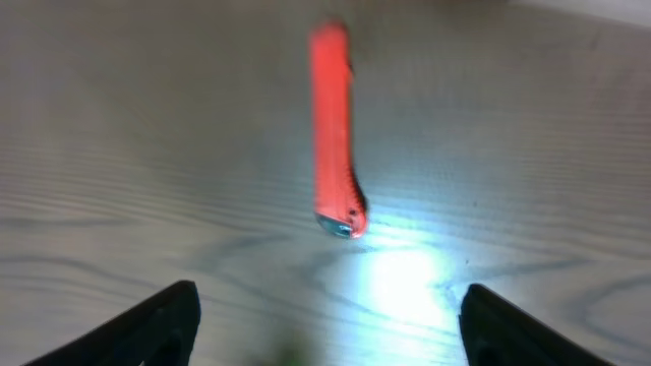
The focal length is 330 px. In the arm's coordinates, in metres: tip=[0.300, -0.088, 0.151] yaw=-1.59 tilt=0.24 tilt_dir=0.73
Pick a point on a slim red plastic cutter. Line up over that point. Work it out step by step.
Slim red plastic cutter: pixel (340, 203)
Where the gripper would land: (361, 171)
Gap right in the image ~ -0.014 m
Gap up in the image ~ -0.021 m
Image right, in the arm's axes = (cos(yaw), sin(yaw)) = (cos(-1.59), sin(-1.59)) = (-0.019, -1.000)
Image up, in the arm's axes = (-sin(yaw), cos(yaw)) = (1.000, -0.019)
Move = gap right * image right + gap up * image up = -0.014 * (-0.019, -1.000) + (-0.021) * (1.000, -0.019) = (-0.021, 0.014) m
New position = tip + move = (0.300, -0.088) + (-0.021, 0.014) = (0.279, -0.074) m
Distance to move = sqrt((-0.021)**2 + 0.014**2) = 0.025 m
Already lined up (within 0.02 m)? 0.025 >= 0.02, so no
